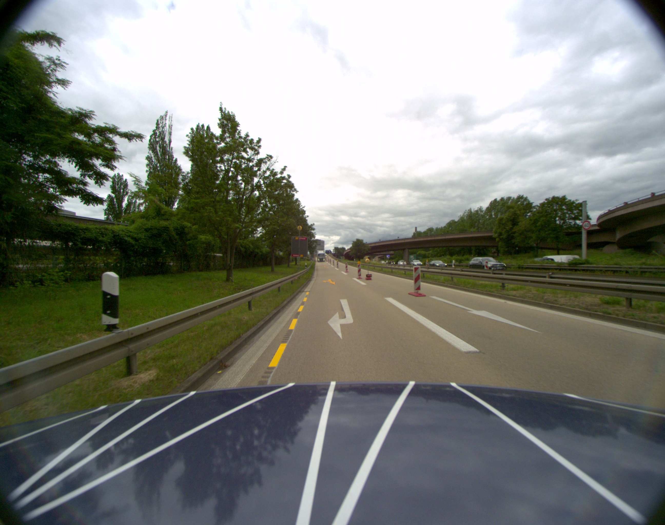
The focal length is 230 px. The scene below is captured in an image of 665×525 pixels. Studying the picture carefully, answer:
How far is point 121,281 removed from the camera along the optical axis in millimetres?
11975

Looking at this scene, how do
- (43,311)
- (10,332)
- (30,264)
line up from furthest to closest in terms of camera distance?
(30,264), (43,311), (10,332)

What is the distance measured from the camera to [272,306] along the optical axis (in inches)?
318

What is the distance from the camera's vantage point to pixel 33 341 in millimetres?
4172

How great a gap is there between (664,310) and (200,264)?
927 inches

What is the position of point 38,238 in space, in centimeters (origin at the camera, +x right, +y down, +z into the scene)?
(-1097, -98, 866)

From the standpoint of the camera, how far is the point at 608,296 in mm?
5745

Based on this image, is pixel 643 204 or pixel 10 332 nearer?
pixel 10 332

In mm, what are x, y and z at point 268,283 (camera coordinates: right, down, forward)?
(-4685, 1286, 16675)

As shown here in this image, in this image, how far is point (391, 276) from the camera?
892 inches

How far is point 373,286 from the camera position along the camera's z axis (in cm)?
1475

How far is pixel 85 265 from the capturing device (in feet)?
33.6

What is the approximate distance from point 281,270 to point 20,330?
25603 mm

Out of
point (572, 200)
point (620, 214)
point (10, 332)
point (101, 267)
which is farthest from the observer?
point (572, 200)

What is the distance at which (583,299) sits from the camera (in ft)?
23.7

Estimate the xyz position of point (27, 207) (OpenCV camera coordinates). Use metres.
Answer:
(-8.94, -1.68, 6.82)

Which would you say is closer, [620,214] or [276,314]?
[276,314]

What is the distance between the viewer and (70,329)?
16.0ft

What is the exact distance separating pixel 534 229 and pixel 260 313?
61.3 meters

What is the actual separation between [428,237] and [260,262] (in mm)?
51533

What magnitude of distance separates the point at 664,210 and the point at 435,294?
42.1 meters

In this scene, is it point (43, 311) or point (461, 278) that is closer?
point (43, 311)

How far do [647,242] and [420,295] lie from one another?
6771 cm
